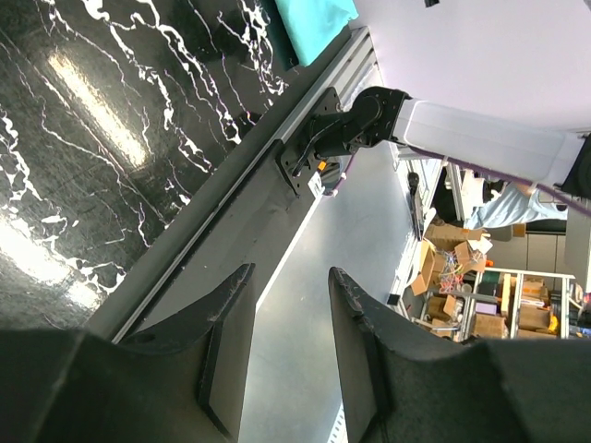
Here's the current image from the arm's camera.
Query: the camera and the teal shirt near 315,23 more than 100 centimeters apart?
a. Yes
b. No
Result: b
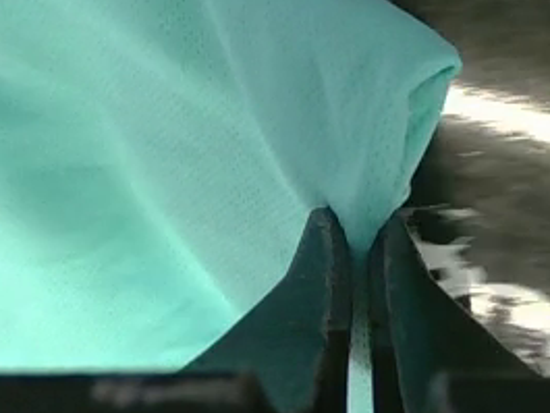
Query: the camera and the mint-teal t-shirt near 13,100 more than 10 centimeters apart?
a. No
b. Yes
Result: b
